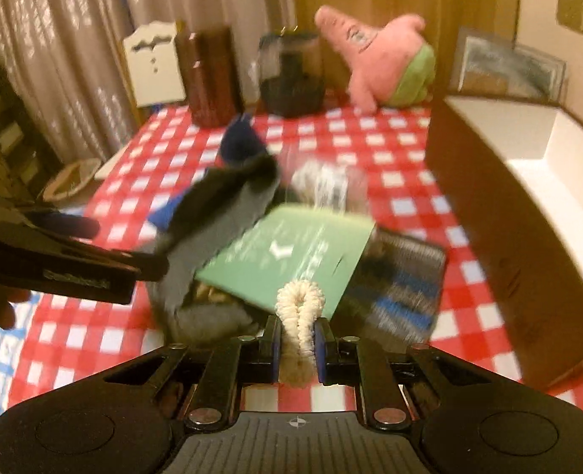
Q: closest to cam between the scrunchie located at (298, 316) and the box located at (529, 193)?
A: The nearer one is the scrunchie.
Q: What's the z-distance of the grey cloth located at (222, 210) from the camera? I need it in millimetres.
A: Its depth is about 310 mm.
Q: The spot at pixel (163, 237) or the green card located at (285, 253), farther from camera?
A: The spot at pixel (163, 237) is farther.
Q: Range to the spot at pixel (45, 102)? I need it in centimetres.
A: The depth is 136.1 cm.
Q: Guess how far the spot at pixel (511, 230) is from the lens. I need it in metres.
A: The spot at pixel (511, 230) sits about 0.222 m away.
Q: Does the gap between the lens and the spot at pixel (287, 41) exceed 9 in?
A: yes
